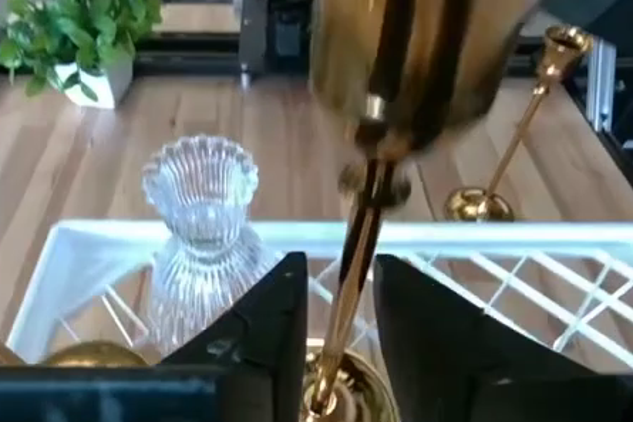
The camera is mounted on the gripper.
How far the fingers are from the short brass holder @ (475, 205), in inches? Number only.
15.4
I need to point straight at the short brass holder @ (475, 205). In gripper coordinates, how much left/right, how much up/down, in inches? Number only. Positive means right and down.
[6.5, 4.1]
